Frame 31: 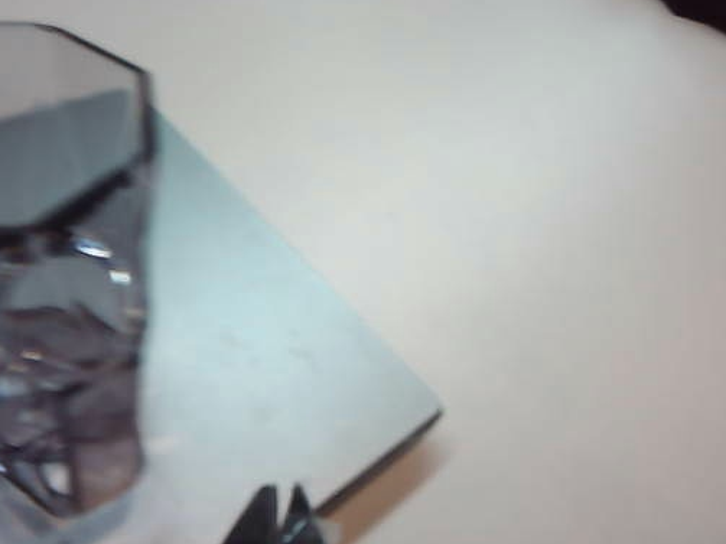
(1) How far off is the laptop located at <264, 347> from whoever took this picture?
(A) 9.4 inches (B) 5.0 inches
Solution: (A)
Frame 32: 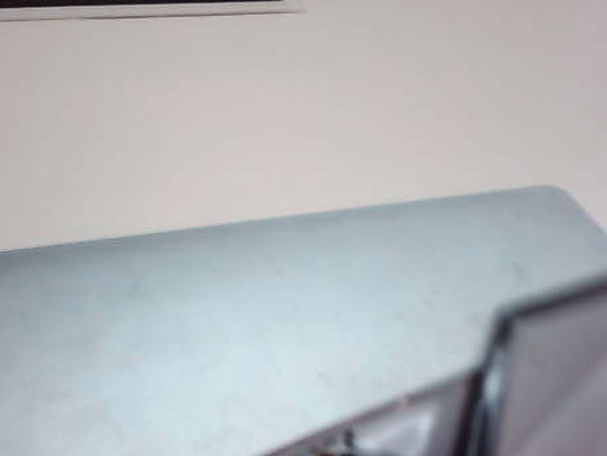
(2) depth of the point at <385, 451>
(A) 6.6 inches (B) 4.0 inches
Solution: (A)
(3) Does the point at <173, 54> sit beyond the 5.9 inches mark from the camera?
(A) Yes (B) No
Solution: (A)
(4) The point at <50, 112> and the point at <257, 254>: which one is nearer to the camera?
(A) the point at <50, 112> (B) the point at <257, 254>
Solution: (B)
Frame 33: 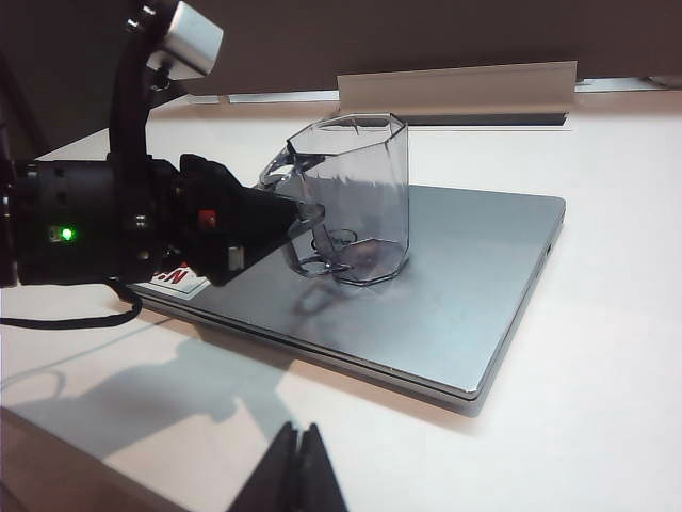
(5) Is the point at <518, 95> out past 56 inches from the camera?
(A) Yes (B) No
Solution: (B)
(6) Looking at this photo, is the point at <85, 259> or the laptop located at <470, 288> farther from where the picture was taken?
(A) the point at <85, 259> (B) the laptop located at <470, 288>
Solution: (B)
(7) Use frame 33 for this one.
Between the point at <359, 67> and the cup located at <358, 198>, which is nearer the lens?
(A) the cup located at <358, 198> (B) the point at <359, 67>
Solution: (A)
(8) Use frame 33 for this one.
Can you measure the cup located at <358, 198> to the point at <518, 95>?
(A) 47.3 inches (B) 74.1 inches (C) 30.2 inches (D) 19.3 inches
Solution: (D)
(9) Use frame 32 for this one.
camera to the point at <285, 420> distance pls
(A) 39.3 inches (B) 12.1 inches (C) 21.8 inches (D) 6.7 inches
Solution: (D)
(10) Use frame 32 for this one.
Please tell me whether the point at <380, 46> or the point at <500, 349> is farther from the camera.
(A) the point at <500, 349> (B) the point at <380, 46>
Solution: (B)
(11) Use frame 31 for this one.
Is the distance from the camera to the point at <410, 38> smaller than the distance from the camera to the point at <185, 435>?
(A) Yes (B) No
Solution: (B)
